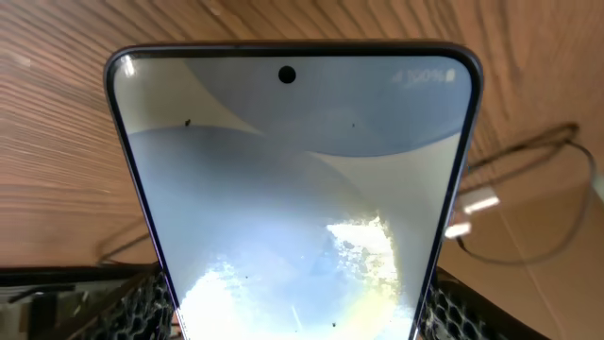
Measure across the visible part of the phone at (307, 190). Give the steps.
True size ≈ 7.5 cm
Endpoints: (137, 192), (455, 190)
Size in pixels = √((455 − 137)² + (192 − 190)²) = 318 px
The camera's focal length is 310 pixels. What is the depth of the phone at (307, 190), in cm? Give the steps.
Distance = focal length × true size / size in pixels = 310 × 7.5 / 318 = 7.3 cm
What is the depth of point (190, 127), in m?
0.066
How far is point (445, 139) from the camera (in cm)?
6.5
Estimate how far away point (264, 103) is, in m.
0.063
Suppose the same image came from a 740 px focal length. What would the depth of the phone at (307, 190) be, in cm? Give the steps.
Distance = focal length × true size / size in pixels = 740 × 7.5 / 318 = 17.5 cm
